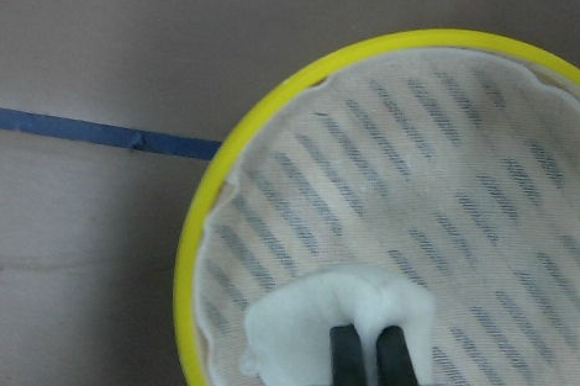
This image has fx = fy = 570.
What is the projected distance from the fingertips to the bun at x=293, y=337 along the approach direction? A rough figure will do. 13 mm.
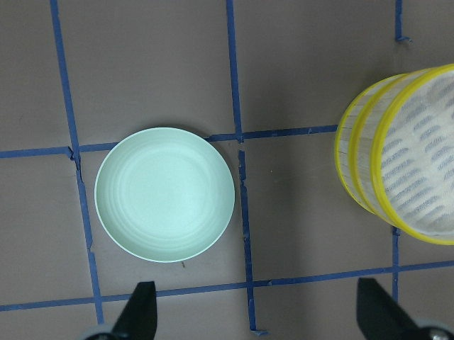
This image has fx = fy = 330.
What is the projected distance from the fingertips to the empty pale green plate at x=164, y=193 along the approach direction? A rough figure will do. 334 mm.
